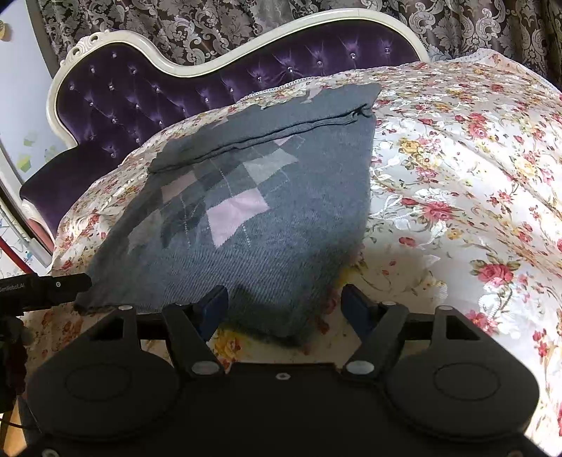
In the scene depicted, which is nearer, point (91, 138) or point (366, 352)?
point (366, 352)

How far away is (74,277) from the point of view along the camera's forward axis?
7.21 inches

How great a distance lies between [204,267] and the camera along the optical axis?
19.5cm

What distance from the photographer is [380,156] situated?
0.277m

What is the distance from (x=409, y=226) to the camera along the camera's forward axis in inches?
7.04

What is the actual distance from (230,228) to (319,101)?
32.3 centimetres

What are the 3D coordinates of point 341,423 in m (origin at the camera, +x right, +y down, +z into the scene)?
(0.011, 0.037, 0.040)

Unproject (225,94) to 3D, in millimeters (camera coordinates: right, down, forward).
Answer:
(-183, -425, 721)

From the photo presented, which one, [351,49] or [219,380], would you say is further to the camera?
[351,49]

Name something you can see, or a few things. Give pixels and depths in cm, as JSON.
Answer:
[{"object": "floral bedspread", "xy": [457, 197], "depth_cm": 21.4}, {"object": "purple tufted headboard", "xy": [176, 91], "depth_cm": 72.7}]

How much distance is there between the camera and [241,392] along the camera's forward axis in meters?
0.050

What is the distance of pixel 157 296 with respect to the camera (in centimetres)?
19.0

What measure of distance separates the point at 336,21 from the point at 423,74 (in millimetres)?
303

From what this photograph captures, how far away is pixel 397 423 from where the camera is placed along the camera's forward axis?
3.8 centimetres

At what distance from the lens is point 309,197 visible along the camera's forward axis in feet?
0.743

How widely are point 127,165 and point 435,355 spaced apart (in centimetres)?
80.3

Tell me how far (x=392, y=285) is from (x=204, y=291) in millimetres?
127

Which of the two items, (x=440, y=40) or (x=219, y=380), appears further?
(x=440, y=40)
